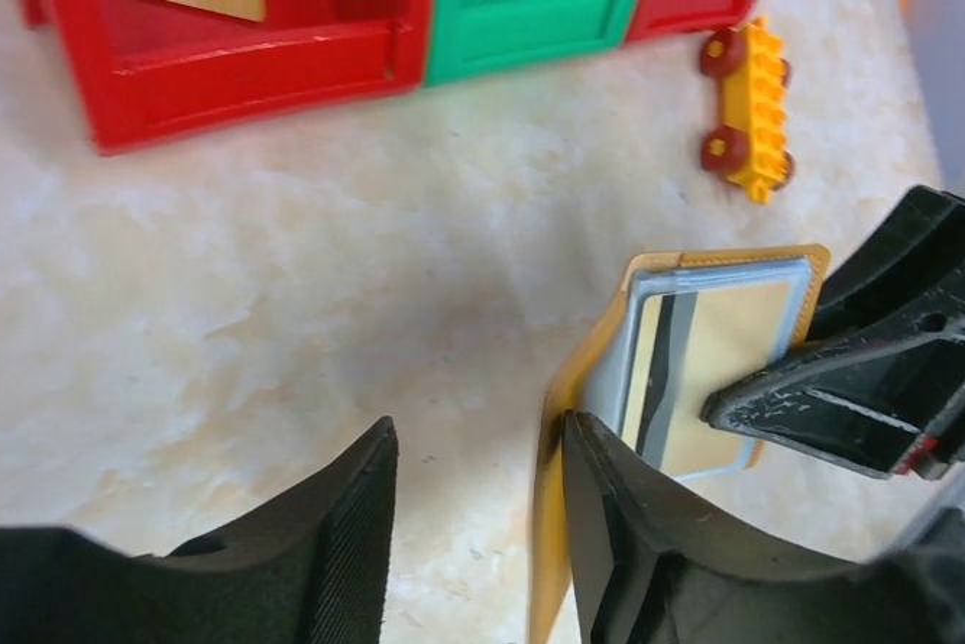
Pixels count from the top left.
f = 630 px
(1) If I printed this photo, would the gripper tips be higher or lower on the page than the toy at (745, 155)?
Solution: In the photo, the gripper tips appear lower than the toy at (745, 155).
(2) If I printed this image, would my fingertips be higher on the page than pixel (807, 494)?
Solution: Yes.
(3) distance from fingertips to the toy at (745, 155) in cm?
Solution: Distance from the claw tips to the toy at (745, 155) is estimated at 30.4 cm.
